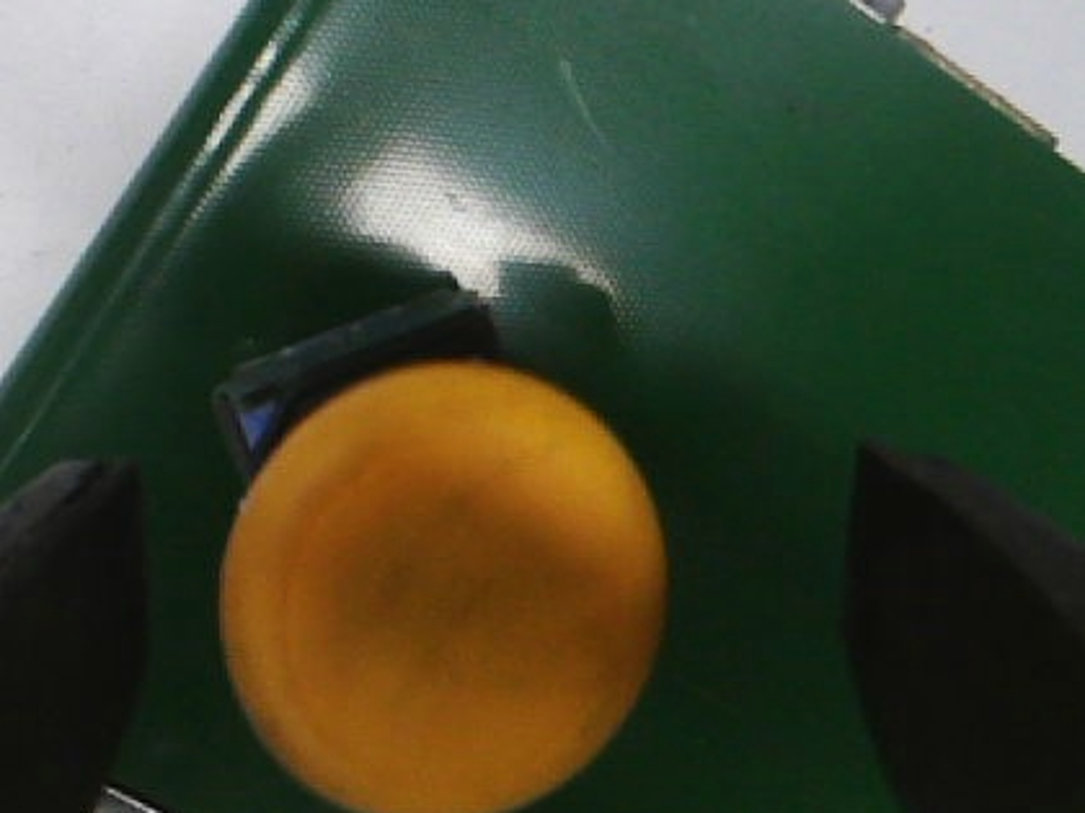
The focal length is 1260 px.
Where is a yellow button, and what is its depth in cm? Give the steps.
Pixel: (445, 582)
Edge pixels: (220, 593), (665, 593)
Apparent span = 665 - 220 = 445 px
Real span ~ 4.2 cm
Depth = focal length * real span / apparent span = 1260 * 4.2 / 445 = 11.9 cm
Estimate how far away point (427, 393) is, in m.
0.120
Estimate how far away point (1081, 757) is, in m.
0.080
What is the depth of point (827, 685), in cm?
19.3
